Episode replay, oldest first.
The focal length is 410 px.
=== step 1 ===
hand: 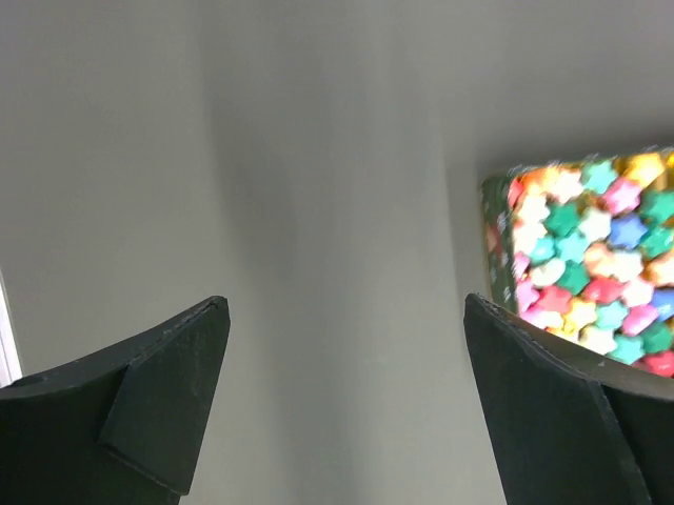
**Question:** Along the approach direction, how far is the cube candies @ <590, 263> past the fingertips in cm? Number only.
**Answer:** 9.8

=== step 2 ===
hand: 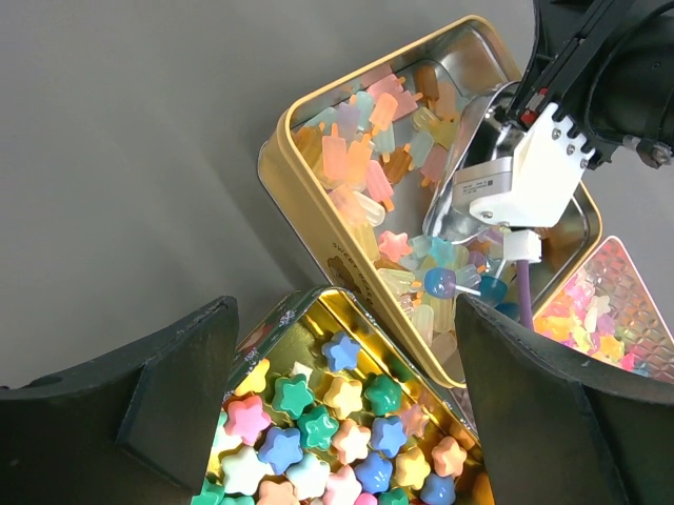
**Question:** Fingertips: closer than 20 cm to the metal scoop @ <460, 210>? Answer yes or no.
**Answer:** yes

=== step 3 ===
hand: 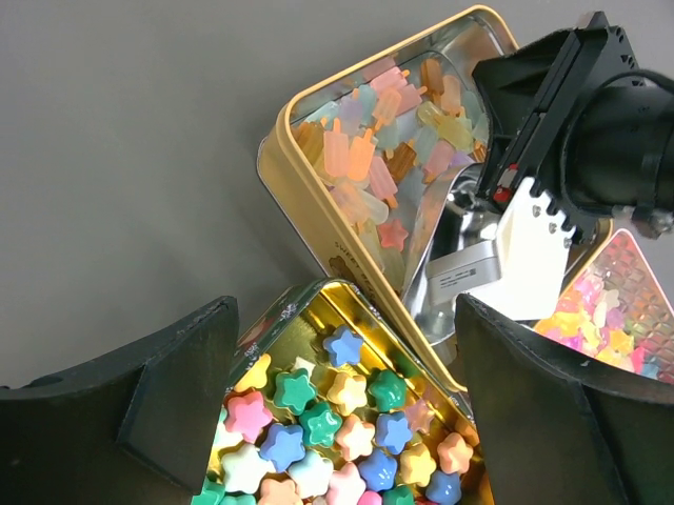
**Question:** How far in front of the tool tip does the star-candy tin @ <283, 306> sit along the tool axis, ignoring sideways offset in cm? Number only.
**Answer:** 3.2

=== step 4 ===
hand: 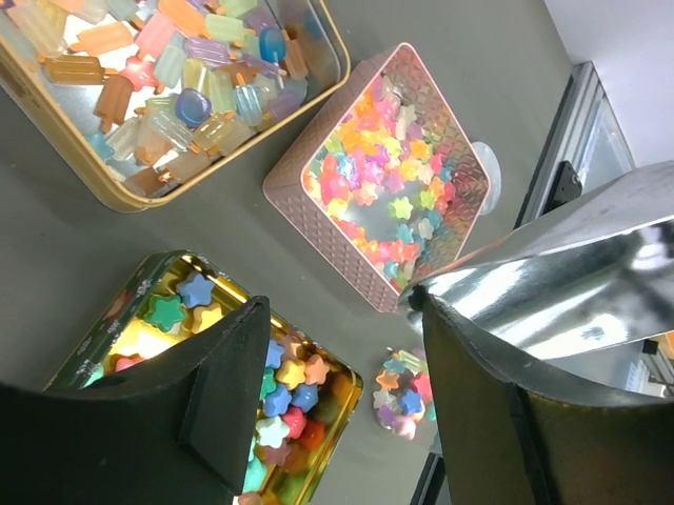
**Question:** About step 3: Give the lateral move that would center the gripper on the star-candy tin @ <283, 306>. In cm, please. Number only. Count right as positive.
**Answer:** -3.1

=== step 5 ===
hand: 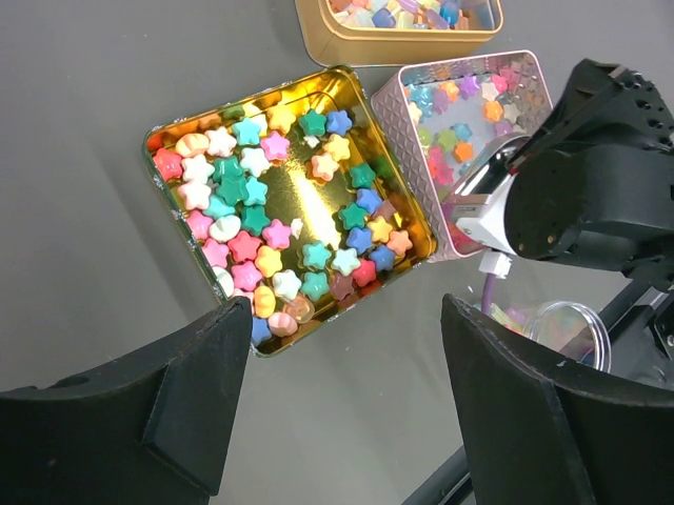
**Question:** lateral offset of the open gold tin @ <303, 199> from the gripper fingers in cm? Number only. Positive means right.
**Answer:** -3.5

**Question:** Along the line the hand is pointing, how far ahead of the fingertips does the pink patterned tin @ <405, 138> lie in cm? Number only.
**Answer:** 22.5

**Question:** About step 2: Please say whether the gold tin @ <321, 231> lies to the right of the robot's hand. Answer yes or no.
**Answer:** no

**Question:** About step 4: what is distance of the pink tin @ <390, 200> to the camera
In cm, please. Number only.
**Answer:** 38.2

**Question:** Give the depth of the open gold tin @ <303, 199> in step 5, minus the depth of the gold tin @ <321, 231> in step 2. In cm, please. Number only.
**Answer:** 11.7

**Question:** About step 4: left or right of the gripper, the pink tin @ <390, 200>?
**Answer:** right

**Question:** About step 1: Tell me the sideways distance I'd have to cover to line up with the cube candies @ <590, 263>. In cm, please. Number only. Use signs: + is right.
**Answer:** 17.1

